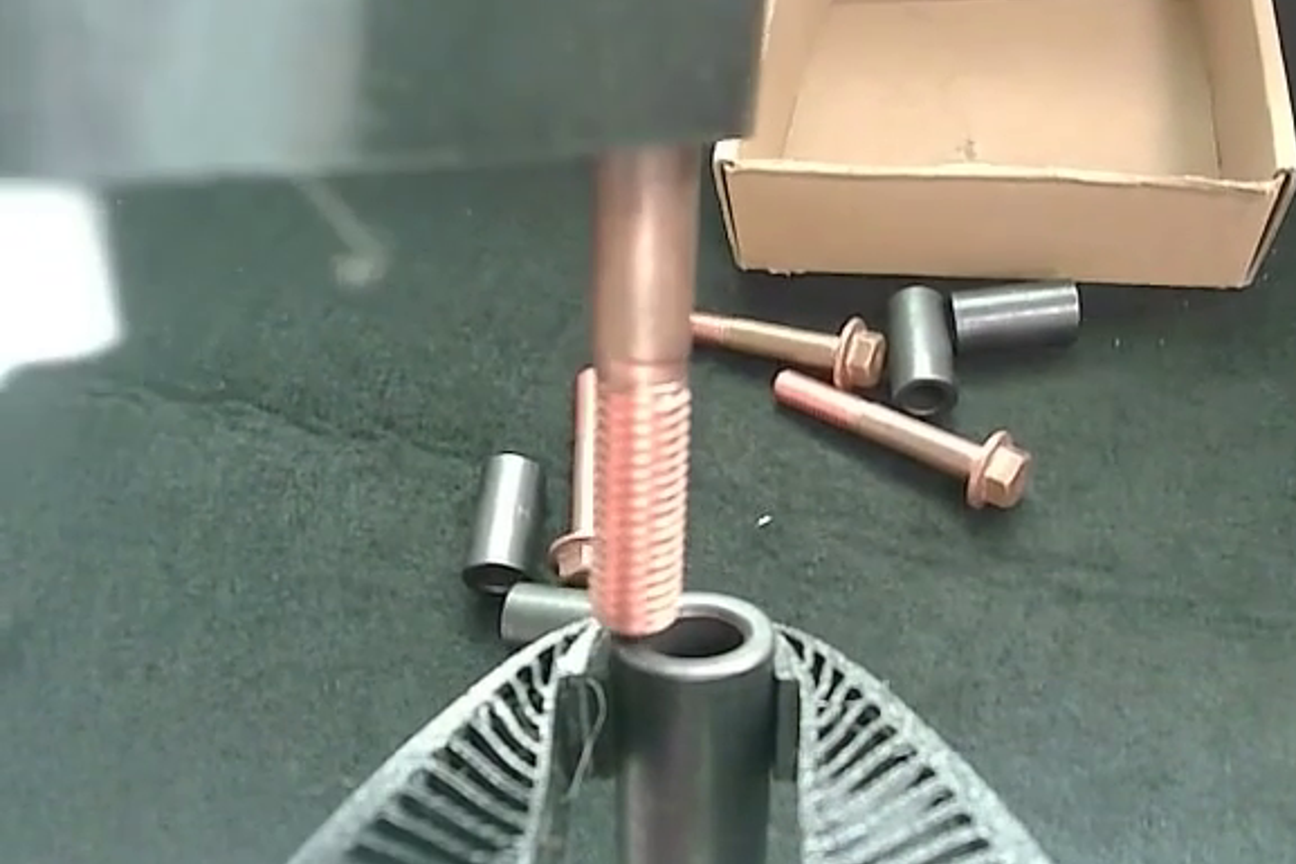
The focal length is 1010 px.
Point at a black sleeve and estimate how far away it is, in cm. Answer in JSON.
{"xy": [692, 773], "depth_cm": 12.0}
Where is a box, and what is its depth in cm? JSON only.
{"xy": [1011, 187], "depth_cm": 27.6}
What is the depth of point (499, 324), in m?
0.327
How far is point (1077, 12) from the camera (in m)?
0.366
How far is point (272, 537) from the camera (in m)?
0.290
